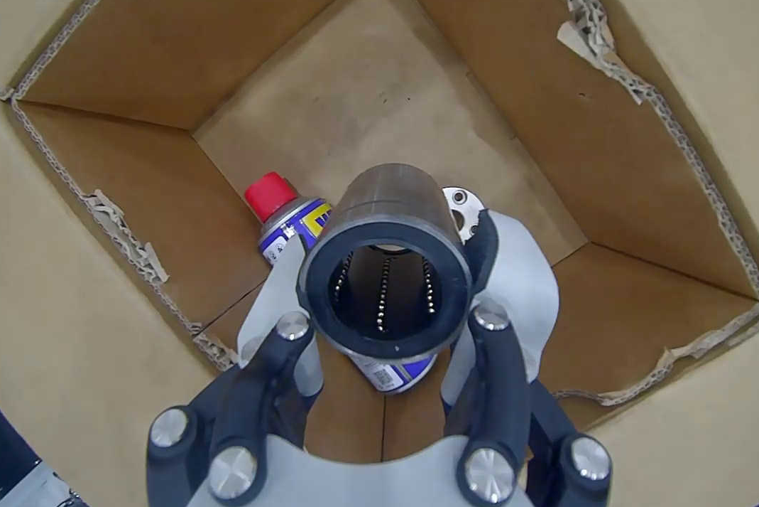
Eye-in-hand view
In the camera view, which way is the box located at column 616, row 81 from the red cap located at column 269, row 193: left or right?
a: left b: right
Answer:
b
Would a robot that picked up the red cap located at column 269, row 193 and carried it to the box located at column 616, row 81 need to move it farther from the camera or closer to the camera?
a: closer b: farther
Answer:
a
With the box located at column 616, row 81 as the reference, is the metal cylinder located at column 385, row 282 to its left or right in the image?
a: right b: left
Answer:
b
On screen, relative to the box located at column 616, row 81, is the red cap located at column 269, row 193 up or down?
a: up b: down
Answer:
b
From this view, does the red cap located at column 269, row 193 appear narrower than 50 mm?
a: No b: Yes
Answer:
b
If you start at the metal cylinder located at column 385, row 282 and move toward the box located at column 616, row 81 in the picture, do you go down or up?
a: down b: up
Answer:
b
